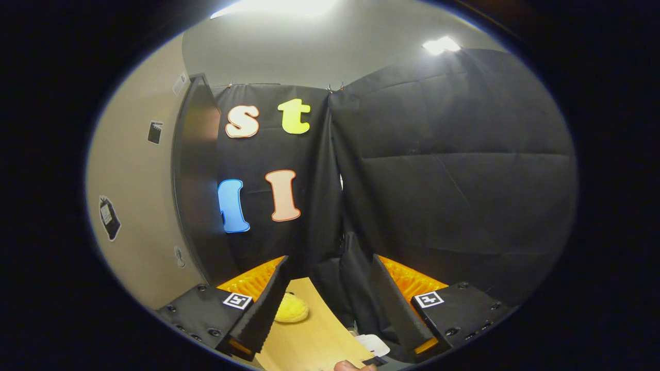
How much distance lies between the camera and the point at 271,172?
0.842 meters

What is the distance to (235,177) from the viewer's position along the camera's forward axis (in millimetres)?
739

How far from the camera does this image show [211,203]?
0.432 metres

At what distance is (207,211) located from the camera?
382mm

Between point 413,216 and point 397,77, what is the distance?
0.722m

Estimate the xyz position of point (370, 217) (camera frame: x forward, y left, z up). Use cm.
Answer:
(78.9, -19.8, -16.0)

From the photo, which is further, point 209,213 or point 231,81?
point 231,81

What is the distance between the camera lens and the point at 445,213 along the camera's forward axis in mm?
463

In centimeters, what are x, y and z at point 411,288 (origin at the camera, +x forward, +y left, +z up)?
(8.4, -5.6, -7.8)

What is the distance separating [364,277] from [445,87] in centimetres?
114.1

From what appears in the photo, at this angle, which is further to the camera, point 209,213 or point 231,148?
point 231,148

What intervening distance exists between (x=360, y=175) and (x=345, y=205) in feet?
0.837

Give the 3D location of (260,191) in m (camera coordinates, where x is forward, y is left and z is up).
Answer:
(0.805, 0.364, -0.012)

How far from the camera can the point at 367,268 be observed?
83.5 centimetres

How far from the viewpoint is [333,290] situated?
0.907 meters

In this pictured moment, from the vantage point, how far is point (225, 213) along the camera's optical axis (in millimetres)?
683

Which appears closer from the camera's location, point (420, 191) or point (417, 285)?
point (417, 285)

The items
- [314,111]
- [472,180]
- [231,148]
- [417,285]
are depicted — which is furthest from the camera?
[314,111]

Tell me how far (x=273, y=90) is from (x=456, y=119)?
1036mm

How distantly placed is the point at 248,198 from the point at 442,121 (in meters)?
0.939

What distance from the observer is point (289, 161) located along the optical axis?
0.894m

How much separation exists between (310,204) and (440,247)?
0.729 m

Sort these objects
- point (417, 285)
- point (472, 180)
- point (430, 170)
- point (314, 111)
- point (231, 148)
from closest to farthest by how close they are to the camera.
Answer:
point (417, 285), point (472, 180), point (430, 170), point (231, 148), point (314, 111)
